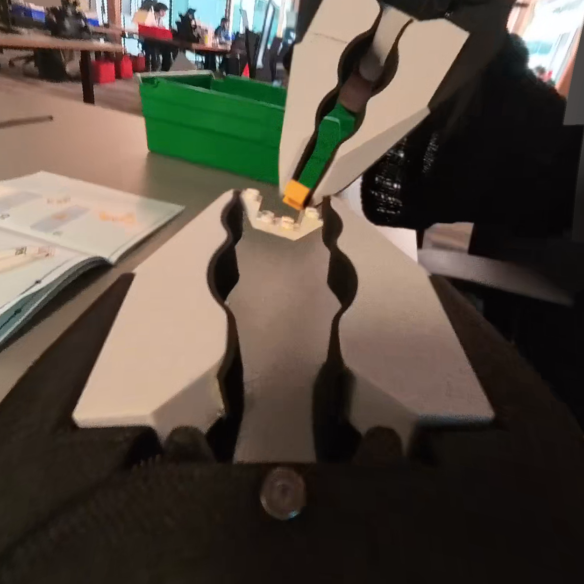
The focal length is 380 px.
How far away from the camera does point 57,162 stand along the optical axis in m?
0.428

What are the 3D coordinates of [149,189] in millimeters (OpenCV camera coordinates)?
(-162, -121, 411)

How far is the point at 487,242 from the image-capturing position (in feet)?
2.899

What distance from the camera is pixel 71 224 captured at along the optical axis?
0.316 metres

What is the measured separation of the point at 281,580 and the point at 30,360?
0.213 metres

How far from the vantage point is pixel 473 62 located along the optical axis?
0.479 feet

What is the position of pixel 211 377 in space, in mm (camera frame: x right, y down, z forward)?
(-15, 14, 72)

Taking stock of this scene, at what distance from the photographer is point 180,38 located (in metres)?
3.828

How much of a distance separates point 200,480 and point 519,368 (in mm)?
60

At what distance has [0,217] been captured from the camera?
0.988ft

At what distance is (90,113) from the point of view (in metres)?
0.637

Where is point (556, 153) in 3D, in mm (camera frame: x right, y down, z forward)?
(182, -98, 249)

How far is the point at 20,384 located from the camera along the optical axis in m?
0.071

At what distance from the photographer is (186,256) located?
0.099 m

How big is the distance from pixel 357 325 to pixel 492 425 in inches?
1.14

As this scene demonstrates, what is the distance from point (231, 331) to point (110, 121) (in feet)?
2.267
